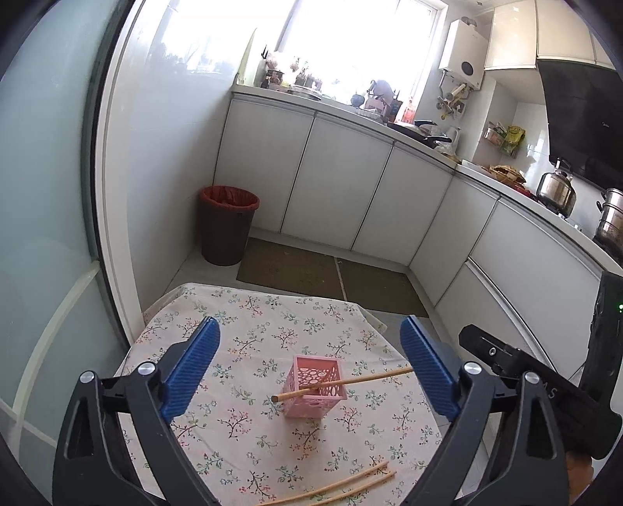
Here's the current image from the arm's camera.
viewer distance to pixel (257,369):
404 millimetres
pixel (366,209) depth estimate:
1214 millimetres
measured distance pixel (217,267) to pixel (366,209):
792 millimetres
